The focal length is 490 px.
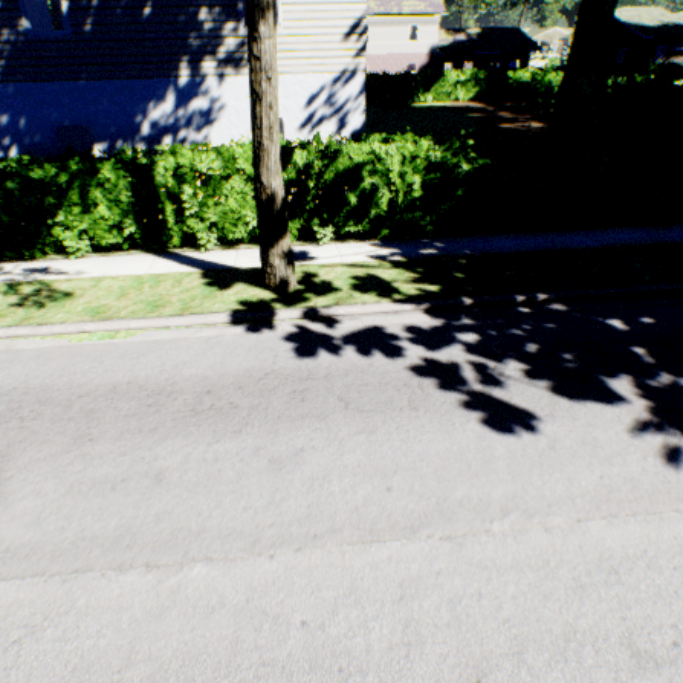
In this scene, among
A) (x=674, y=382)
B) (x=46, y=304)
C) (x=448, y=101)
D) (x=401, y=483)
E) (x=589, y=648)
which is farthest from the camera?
(x=448, y=101)

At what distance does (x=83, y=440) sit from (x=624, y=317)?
8.35 m

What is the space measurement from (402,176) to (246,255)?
3.83 m

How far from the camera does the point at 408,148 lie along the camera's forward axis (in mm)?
10453

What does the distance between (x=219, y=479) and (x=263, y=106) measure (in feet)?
18.1

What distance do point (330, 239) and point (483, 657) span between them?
30.3 ft

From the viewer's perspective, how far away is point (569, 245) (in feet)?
35.9

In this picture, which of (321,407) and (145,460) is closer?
(145,460)

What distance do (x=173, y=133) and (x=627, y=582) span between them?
12.8m

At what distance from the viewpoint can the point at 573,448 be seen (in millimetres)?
5757

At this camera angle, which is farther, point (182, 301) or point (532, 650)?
point (182, 301)

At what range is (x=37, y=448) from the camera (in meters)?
5.63

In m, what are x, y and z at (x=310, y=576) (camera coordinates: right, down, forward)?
(-0.28, 2.02, 4.39)

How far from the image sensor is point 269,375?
6.91 m

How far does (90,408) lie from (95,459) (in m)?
0.99

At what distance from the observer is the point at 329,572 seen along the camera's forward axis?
174 inches

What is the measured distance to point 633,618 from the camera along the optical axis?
13.7ft

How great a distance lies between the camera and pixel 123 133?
12.1 m

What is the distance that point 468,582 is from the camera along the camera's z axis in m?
4.38

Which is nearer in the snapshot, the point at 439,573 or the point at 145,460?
the point at 439,573

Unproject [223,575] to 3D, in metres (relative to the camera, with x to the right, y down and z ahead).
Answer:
(-1.04, 2.02, 4.38)

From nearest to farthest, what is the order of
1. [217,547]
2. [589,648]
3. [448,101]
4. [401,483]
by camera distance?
[589,648] → [217,547] → [401,483] → [448,101]

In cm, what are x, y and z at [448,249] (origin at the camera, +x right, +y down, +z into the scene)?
(232, -204, 1075)
